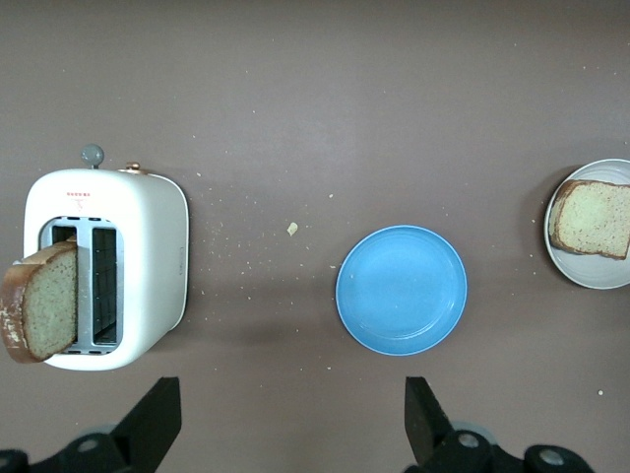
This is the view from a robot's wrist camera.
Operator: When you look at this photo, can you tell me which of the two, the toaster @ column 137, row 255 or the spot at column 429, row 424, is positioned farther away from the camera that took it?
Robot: The toaster @ column 137, row 255.
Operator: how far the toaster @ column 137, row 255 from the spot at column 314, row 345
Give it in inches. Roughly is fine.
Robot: Roughly 12 in.
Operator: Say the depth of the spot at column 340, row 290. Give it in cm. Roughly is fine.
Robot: Roughly 57 cm.
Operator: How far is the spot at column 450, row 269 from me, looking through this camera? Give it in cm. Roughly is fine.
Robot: Roughly 58 cm.
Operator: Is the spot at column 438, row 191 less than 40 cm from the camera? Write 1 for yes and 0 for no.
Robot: 0
